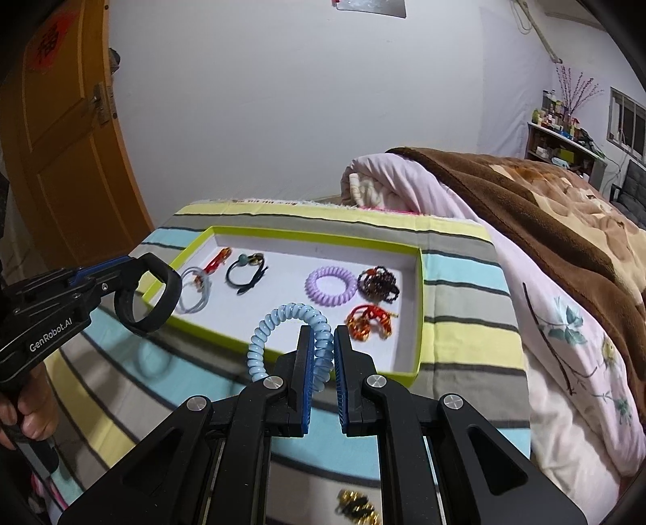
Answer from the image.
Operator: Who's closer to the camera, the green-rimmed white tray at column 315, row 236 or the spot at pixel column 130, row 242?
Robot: The green-rimmed white tray at column 315, row 236 is the nearer one.
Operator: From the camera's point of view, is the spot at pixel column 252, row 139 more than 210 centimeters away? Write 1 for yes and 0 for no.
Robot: 0
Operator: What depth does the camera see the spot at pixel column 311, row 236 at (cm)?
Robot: It's 28.8 centimeters away.
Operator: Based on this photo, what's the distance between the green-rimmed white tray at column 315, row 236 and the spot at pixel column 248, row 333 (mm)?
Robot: It's about 133 millimeters.
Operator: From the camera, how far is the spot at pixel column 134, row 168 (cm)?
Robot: The depth is 95.4 centimeters.
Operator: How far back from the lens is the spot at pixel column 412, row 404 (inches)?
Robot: 2.4 inches or so.
